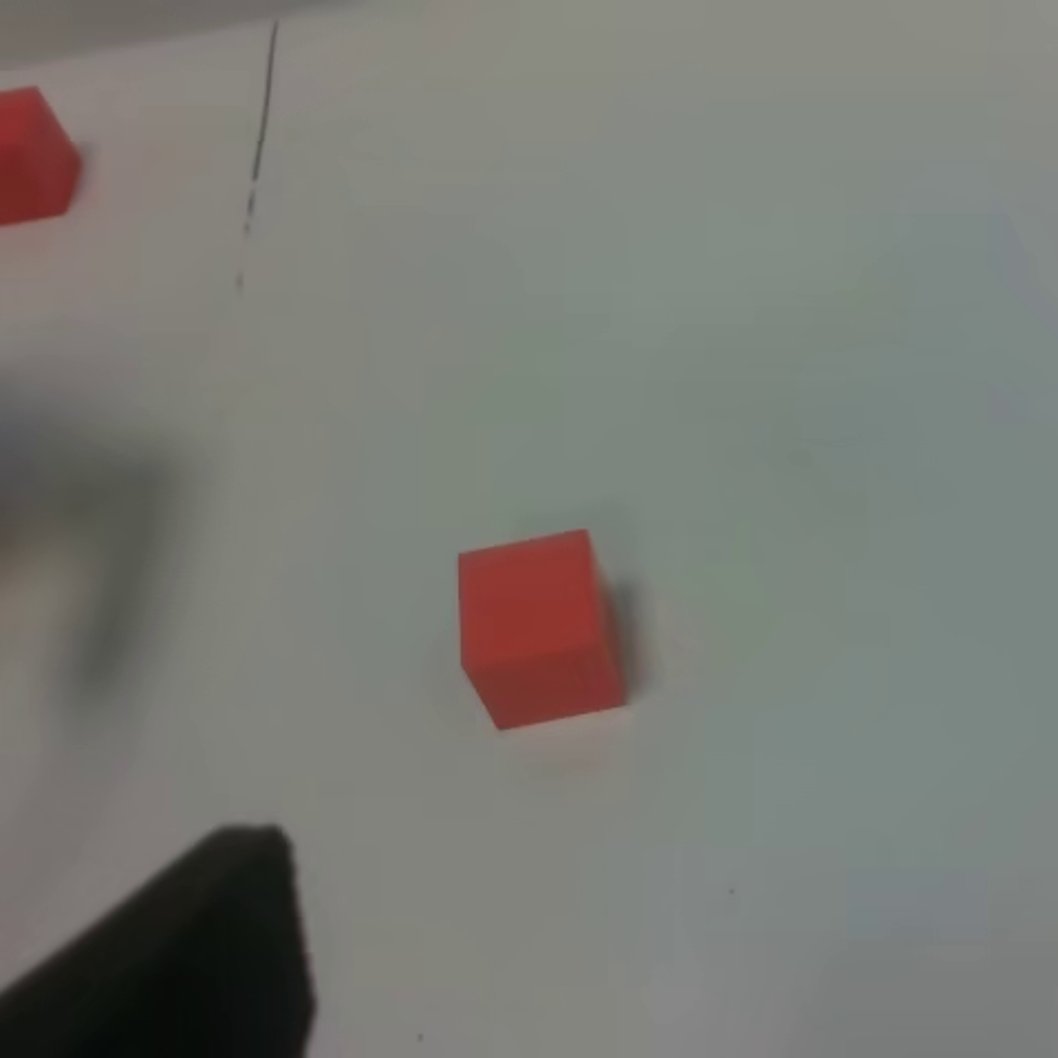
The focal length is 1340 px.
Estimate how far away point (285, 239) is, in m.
0.56
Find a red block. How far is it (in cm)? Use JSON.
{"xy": [29, 155], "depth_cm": 55.7}
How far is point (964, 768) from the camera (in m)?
0.38
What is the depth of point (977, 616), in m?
0.41
